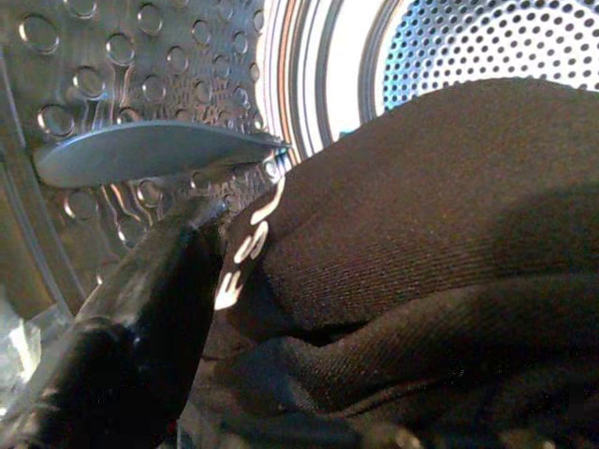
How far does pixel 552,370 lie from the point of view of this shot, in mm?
62 mm

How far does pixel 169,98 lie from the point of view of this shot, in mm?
335 mm

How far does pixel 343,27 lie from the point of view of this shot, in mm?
488 mm

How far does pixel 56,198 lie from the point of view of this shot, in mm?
233 mm

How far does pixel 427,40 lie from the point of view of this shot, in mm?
473 mm

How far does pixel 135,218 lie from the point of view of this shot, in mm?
287 mm

